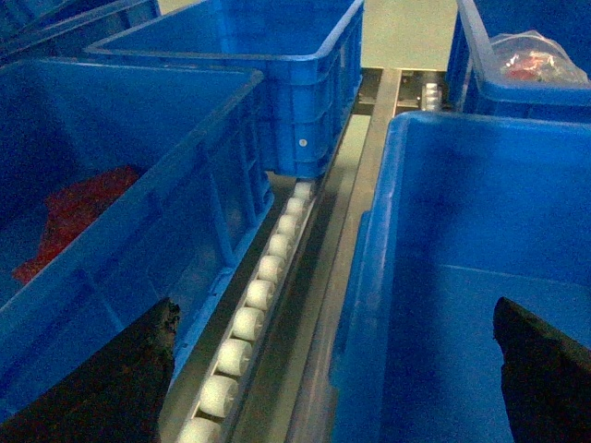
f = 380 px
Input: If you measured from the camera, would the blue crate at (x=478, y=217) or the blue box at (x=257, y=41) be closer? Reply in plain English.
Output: Checking the blue crate at (x=478, y=217) against the blue box at (x=257, y=41), the one with less depth is the blue crate.
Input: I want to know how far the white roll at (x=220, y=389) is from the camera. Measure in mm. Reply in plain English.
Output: The estimated depth of the white roll at (x=220, y=389) from the camera is 319 millimetres.
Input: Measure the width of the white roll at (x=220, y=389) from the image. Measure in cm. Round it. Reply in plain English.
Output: Measured across, the white roll at (x=220, y=389) comes to 3 centimetres.
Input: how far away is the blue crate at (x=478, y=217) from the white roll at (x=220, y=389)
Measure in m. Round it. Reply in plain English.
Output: The Euclidean distance from the white roll at (x=220, y=389) to the blue crate at (x=478, y=217) measures 0.27 metres.
